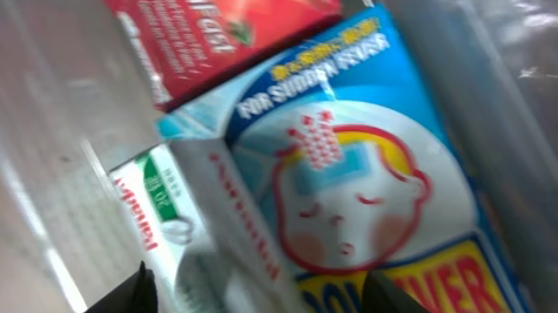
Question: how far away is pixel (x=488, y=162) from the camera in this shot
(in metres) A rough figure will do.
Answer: 0.18 m

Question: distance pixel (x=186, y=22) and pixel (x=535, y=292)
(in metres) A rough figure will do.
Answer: 0.19 m

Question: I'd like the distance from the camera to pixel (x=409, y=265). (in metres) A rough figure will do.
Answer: 0.15 m

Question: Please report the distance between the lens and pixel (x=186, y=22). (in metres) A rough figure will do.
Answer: 0.14 m

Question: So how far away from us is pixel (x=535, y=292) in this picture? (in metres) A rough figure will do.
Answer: 0.18 m

